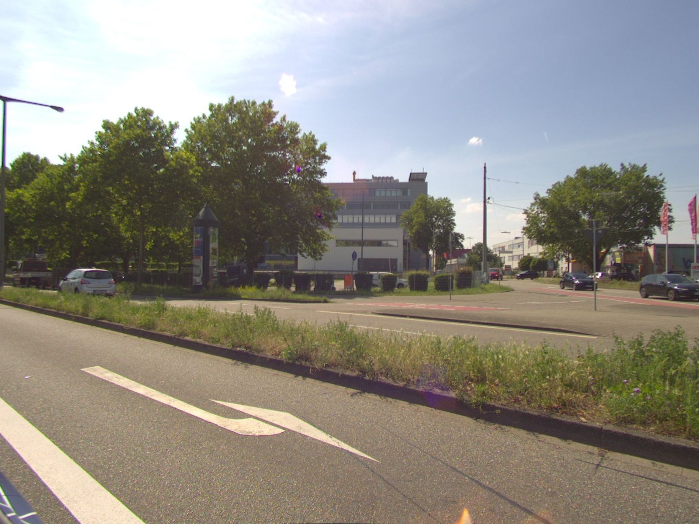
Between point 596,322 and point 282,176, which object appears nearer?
point 596,322

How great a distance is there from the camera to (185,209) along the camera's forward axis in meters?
30.0

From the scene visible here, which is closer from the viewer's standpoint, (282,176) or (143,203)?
(143,203)

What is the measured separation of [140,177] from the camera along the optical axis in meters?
28.0

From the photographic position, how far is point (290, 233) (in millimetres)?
35585

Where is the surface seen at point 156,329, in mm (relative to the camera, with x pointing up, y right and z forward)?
(-1361, -3988, 8880)

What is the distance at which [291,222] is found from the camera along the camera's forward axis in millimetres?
40760

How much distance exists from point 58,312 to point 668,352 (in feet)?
49.8

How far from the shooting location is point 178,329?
8231mm

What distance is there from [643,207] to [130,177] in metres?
81.5

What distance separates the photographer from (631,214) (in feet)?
253

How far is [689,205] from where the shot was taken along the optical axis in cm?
6075

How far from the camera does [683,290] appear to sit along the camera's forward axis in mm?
23929

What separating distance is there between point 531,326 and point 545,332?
2.65 ft

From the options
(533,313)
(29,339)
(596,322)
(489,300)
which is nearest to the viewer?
(29,339)

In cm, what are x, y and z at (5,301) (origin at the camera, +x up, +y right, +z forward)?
(-153, -1371, 1701)

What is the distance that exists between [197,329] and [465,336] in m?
5.81

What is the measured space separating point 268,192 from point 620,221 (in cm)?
6984

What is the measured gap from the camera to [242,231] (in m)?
31.1

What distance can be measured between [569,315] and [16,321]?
58.7 feet

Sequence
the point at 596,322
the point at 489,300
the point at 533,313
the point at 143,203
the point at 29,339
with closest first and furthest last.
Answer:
1. the point at 29,339
2. the point at 596,322
3. the point at 533,313
4. the point at 489,300
5. the point at 143,203

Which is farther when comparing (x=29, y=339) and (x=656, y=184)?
(x=656, y=184)

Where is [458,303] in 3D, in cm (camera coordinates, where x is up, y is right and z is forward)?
(-211, 573, 2305)
